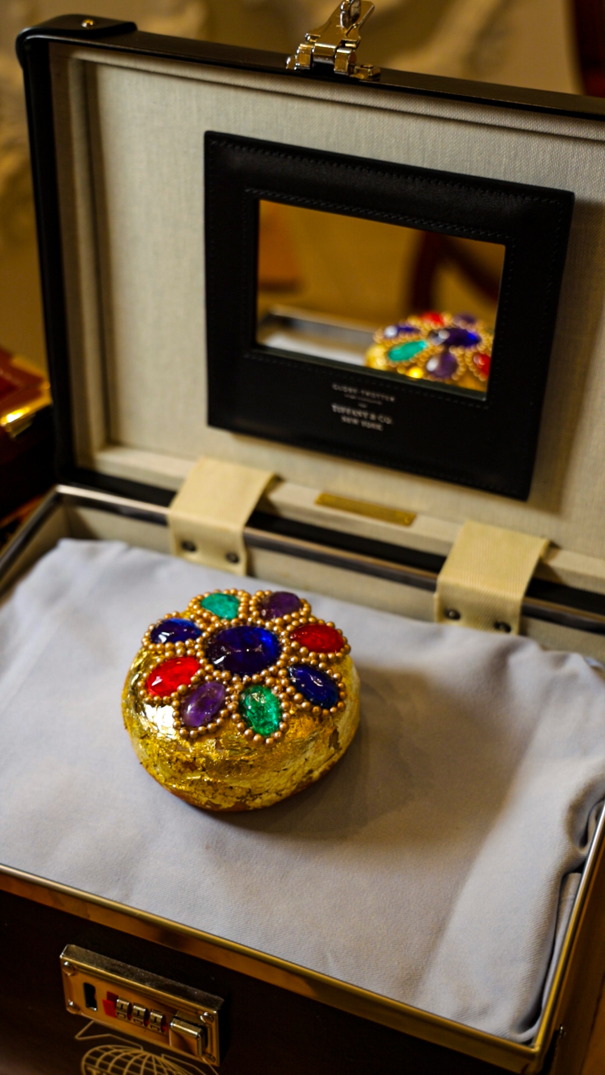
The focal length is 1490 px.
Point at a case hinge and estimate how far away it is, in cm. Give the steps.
Location: (215, 513)
Opposite edges: (198, 562), (233, 463)
Apparent span = sqrt((233 - 198)**2 + (562 - 463)**2) = 105 px
Actual span ~ 4.9 cm
Distance from the camera = focal length * actual span / apparent span = 1490 * 4.9 / 105 = 69.5 cm
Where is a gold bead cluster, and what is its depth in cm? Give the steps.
Location: (233, 679)
Opposite edges: (148, 664), (339, 671)
Apparent span = sqrt((339 - 148)**2 + (671 - 664)**2) = 191 px
Actual span ~ 7.5 cm
Distance from the camera = focal length * actual span / apparent span = 1490 * 7.5 / 191 = 58.5 cm
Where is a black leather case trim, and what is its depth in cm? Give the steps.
Location: (331, 384)
Opposite edges: (206, 213), (538, 406)
Apparent span = sqrt((538 - 206)**2 + (406 - 213)**2) = 384 px
Actual span ~ 16.5 cm
Distance from the camera = focal length * actual span / apparent span = 1490 * 16.5 / 384 = 64.0 cm
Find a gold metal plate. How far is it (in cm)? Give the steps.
Location: (142, 1003)
Opposite edges: (63, 968), (218, 1037)
Apparent span = sqrt((218 - 63)**2 + (1037 - 968)**2) = 170 px
Actual span ~ 6.4 cm
Distance from the camera = focal length * actual span / apparent span = 1490 * 6.4 / 170 = 56.1 cm
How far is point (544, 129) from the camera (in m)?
0.572
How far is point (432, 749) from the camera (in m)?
0.616
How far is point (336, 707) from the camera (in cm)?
57.4
